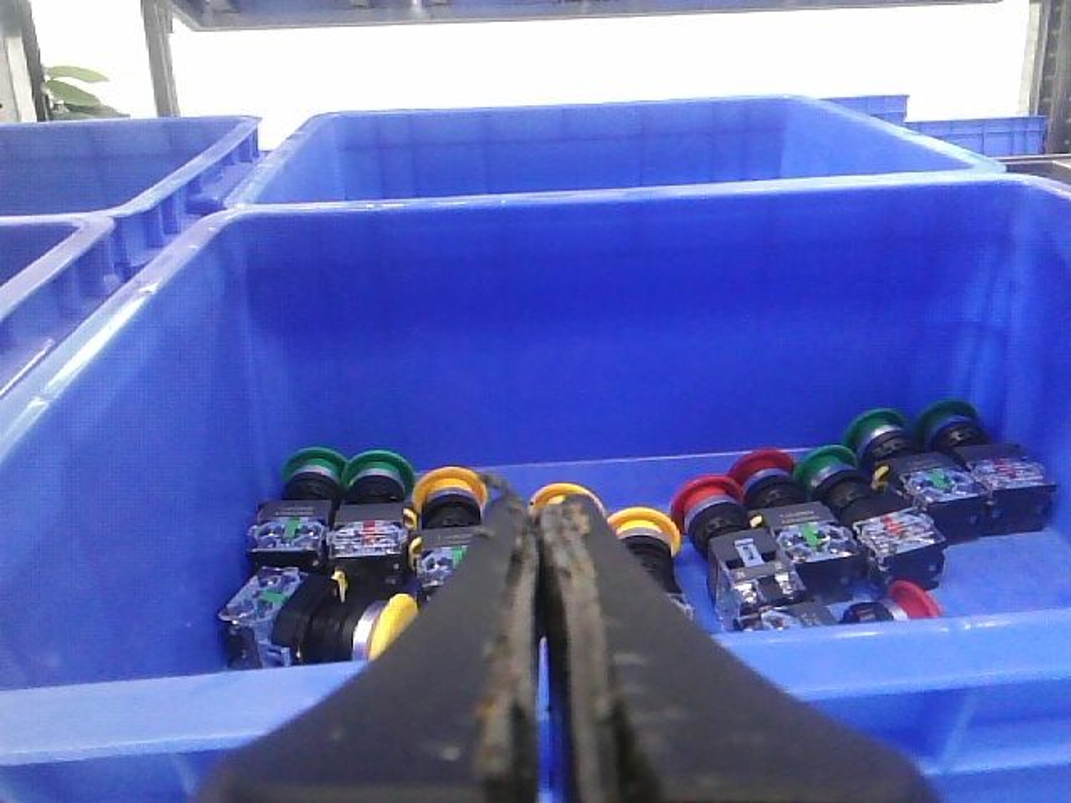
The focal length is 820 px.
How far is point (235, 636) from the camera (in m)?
0.340
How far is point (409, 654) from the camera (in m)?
0.073
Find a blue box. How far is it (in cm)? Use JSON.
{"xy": [109, 179], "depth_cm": 67.0}
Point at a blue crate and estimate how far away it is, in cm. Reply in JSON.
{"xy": [727, 141], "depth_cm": 68.9}
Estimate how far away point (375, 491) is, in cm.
41.0
